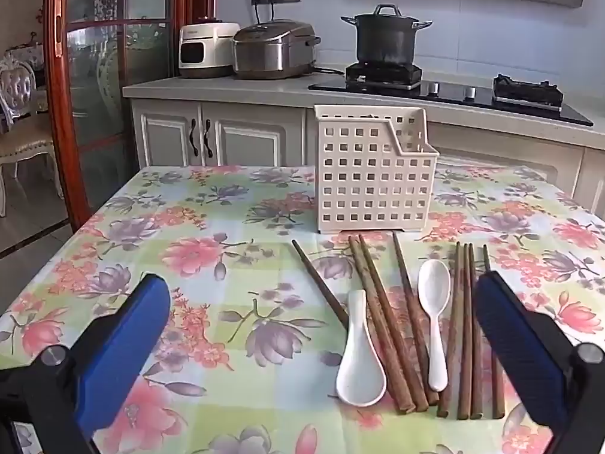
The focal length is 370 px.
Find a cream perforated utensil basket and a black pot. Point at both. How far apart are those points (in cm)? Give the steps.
Cream perforated utensil basket: pixel (375, 154), depth ~ 42.3 cm
Black pot: pixel (384, 38), depth ~ 105.6 cm
Difference across the image ~ 40.8 cm
Depth difference = 105.6 - 42.3 = 63.3 cm
Distance = sqrt(difference across the image**2 + depth difference**2) = sqrt(40.8**2 + 63.3**2) = 75.3 cm
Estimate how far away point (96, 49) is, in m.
1.253
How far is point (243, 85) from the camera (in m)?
1.157
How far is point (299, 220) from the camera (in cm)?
49.5
